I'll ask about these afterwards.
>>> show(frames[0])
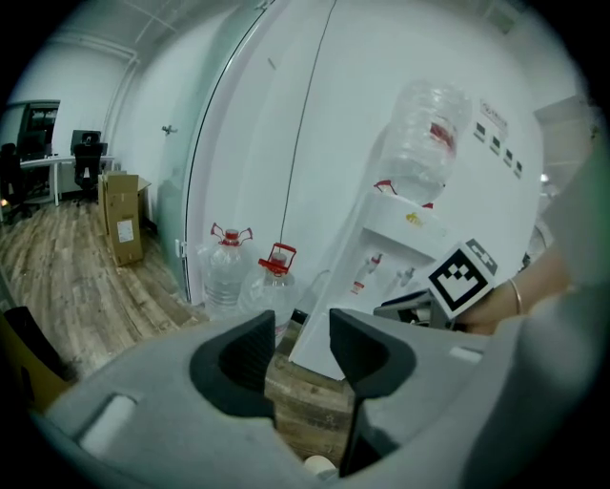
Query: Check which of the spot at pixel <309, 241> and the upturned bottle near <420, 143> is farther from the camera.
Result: the spot at pixel <309, 241>
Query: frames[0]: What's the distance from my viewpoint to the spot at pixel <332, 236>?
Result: approximately 686 mm
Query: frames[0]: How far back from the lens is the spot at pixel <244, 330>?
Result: approximately 73 mm
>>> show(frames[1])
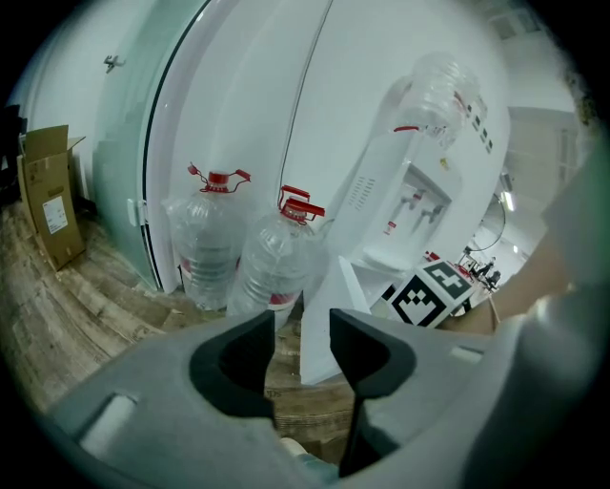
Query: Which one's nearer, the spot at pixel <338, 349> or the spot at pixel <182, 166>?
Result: the spot at pixel <338, 349>
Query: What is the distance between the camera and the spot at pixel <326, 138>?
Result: approximately 503 mm
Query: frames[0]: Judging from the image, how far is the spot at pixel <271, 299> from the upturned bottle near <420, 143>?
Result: approximately 713 mm
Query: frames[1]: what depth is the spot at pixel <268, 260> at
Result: approximately 386 mm
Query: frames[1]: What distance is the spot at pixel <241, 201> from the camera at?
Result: approximately 490 mm
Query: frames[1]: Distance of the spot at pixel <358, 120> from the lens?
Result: approximately 469 mm
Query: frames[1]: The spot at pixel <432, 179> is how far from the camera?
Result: approximately 326 mm
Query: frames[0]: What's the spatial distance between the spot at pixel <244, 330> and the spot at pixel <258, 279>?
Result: approximately 485 mm
